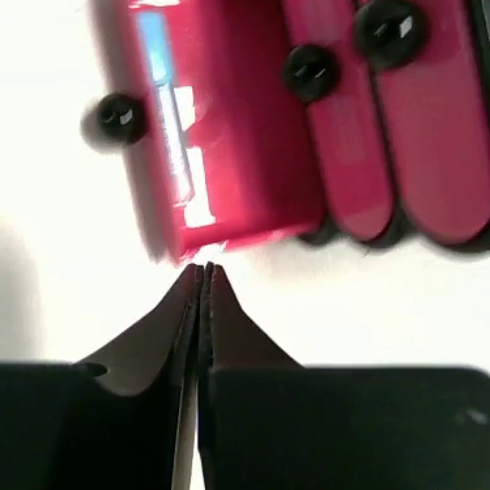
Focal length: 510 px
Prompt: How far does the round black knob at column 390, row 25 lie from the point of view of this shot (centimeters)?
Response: ~20.1cm

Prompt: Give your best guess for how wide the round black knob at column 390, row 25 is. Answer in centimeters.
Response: ~2.9cm

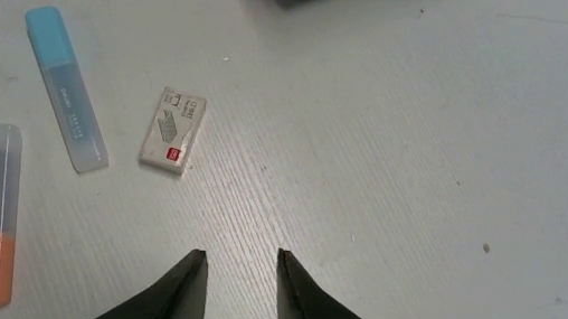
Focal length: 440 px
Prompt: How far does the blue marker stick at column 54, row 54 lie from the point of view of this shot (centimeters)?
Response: ~29.6cm

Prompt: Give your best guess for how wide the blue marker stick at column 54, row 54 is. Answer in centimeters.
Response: ~2.4cm

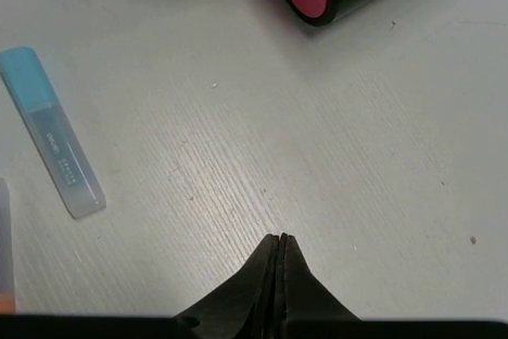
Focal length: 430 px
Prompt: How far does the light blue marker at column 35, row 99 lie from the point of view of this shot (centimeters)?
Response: ~27.2cm

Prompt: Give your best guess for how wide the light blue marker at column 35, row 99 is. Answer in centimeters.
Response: ~2.4cm

